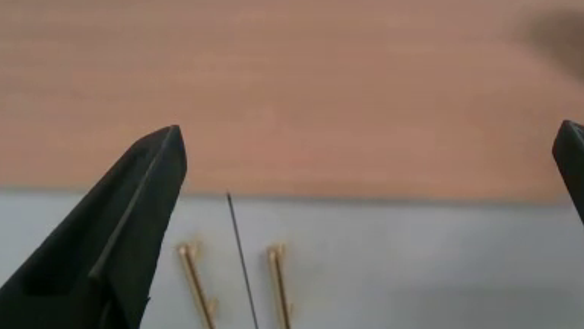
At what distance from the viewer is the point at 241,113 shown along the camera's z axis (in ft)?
1.579

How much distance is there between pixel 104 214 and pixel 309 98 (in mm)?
409

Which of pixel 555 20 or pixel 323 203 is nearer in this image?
pixel 323 203

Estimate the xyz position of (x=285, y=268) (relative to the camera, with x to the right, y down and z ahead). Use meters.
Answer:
(-0.006, 0.104, 0.494)

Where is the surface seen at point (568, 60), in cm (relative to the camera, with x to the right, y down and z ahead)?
(31.5, -11.9, 53.6)

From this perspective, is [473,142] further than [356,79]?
No

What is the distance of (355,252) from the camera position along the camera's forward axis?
462 mm

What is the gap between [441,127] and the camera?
0.447 m

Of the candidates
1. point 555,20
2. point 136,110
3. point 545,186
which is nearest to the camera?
point 545,186

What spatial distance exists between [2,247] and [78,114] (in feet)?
0.502

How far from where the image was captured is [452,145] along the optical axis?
0.426 metres

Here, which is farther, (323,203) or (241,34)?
(241,34)

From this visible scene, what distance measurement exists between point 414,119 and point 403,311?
8.45 inches

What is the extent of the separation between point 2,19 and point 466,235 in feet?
2.140

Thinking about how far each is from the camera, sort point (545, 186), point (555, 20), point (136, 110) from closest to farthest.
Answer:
point (545, 186)
point (136, 110)
point (555, 20)

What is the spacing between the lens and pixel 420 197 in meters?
0.390

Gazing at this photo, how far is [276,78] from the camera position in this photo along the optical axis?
53.0cm

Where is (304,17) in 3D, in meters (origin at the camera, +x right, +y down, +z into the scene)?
(0.018, -0.193, 0.651)

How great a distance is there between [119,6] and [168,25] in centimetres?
10.6

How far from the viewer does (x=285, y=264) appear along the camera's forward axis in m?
0.487

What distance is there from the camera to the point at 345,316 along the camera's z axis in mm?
548

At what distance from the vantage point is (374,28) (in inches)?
24.32

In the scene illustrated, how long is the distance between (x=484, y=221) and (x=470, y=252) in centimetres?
4.6
